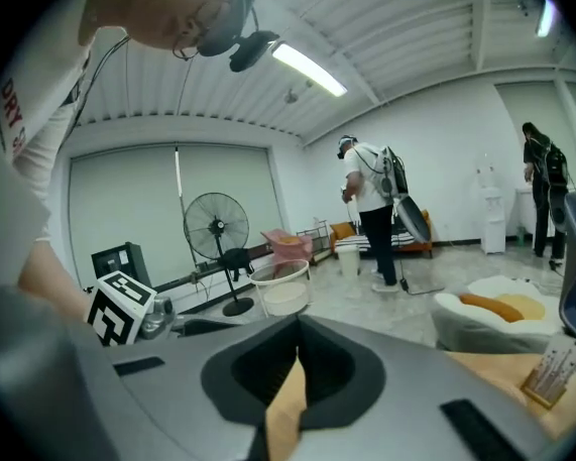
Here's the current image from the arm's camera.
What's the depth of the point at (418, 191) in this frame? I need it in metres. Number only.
2.02
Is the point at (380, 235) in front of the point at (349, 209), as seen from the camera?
Yes
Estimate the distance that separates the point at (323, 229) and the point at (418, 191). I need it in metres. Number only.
2.04
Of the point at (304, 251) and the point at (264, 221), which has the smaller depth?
point at (304, 251)
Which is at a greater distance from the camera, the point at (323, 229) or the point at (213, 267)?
point at (323, 229)
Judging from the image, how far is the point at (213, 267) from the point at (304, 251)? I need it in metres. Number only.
1.49
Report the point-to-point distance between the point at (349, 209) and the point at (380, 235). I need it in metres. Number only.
1.98
